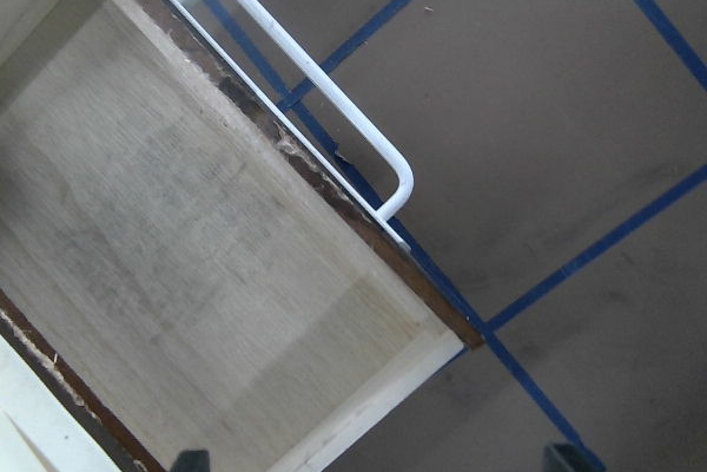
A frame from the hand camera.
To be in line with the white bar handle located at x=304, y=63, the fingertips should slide 0.028m to the left.
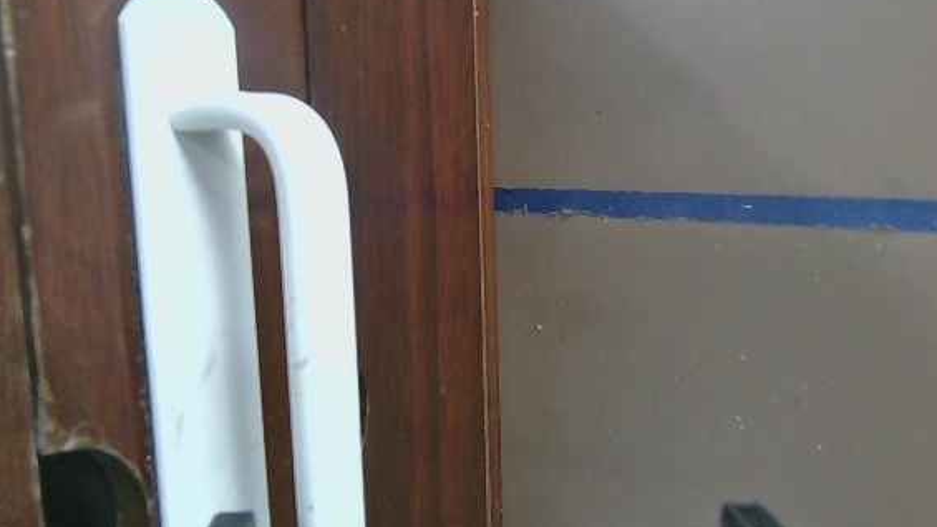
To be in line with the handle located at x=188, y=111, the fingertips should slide 0.056m to the left.
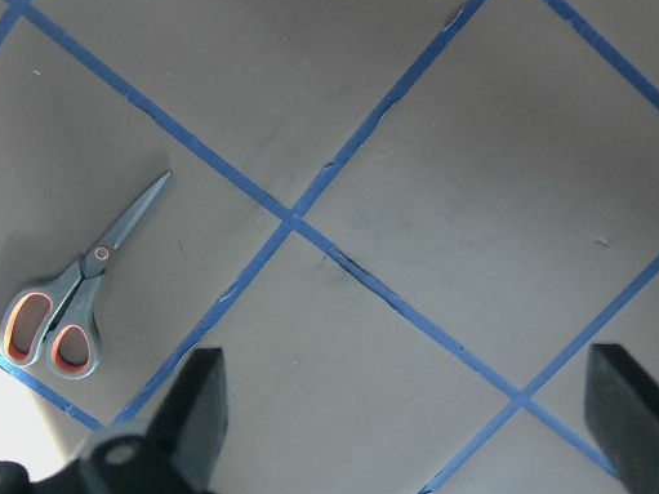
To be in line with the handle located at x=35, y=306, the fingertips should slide 0.268m to the left.
